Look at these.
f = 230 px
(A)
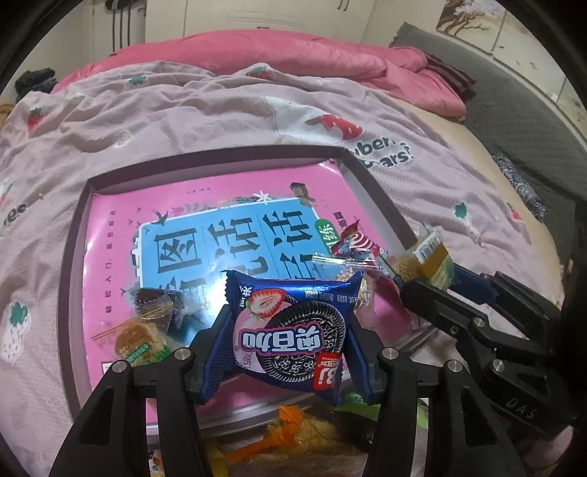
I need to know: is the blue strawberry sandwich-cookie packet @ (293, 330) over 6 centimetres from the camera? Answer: Yes
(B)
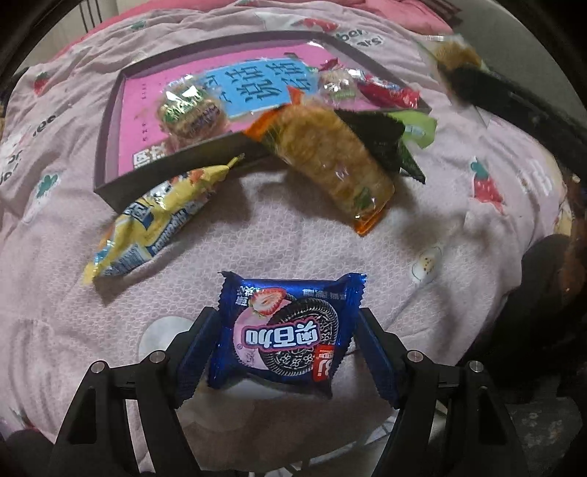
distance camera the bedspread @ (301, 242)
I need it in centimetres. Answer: The bedspread @ (301, 242) sits about 13.4 centimetres away.
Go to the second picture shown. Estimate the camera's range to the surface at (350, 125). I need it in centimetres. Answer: It's 11.2 centimetres away.
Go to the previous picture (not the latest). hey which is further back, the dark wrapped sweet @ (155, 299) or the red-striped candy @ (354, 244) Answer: The red-striped candy is farther.
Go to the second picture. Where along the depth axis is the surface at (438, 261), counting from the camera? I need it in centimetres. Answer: The depth is 13.1 centimetres.
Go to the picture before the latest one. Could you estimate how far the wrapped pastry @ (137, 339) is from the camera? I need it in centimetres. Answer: Roughly 9.3 centimetres from the viewpoint.
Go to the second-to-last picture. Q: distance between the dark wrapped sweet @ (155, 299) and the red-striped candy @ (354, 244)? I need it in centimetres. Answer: Around 15.5 centimetres.
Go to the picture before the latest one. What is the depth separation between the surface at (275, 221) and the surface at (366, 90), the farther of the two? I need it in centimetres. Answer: Roughly 22.0 centimetres farther from the camera.
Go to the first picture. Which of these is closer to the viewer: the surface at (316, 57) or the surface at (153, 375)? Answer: The surface at (153, 375) is nearer the lens.
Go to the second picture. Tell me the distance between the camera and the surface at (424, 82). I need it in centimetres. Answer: The surface at (424, 82) sits about 23.6 centimetres away.
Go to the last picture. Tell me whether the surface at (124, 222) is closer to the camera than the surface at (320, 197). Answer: Yes
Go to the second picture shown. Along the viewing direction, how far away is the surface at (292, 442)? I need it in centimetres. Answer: It's 9.6 centimetres away.
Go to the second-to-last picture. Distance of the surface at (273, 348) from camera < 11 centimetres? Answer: Yes
